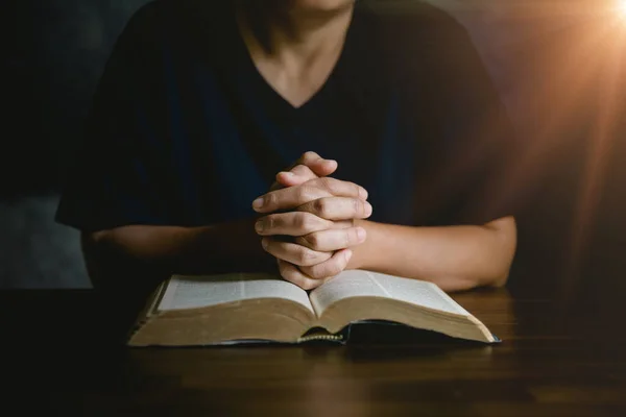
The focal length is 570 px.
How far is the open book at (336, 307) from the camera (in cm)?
61.0
